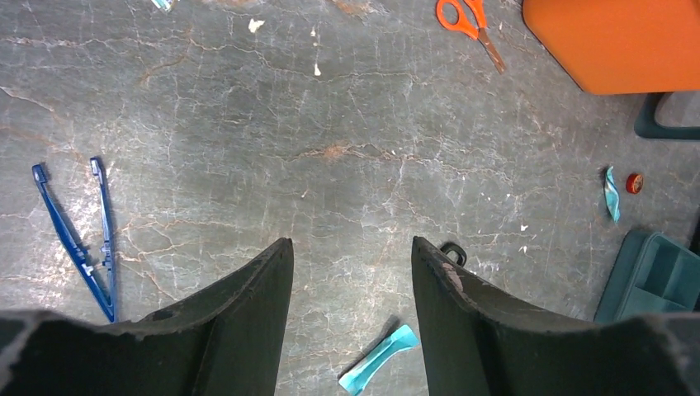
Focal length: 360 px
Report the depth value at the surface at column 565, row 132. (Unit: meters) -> About 0.377 meters.
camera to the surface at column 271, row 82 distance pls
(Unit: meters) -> About 0.232 meters.
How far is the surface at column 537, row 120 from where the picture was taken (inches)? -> About 13.9 inches.
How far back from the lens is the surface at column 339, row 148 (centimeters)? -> About 26.2 centimeters.
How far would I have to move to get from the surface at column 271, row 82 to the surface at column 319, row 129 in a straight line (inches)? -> About 1.8 inches.
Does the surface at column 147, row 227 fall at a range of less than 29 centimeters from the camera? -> Yes.
